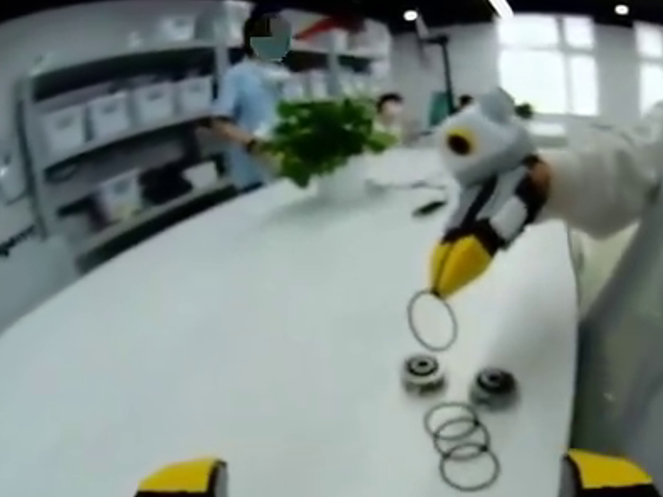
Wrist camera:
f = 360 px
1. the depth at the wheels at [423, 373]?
roughly 11.3 inches
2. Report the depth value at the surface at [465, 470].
roughly 8.1 inches
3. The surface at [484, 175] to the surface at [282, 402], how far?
roughly 11.1 inches
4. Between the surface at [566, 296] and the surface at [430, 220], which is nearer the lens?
the surface at [566, 296]
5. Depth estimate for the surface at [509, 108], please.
roughly 10.5 inches
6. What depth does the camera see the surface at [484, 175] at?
roughly 11.7 inches
